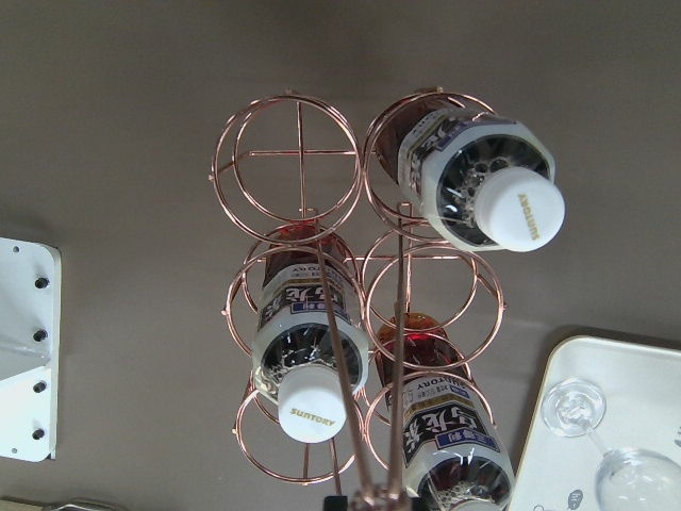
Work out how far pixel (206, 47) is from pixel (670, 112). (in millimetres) 443 mm
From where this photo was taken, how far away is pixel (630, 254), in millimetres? 502 mm
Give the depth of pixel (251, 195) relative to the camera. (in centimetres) 49.2 cm
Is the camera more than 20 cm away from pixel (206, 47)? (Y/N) Y
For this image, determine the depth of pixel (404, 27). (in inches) 17.9 in
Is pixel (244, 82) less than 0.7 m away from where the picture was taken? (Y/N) Y
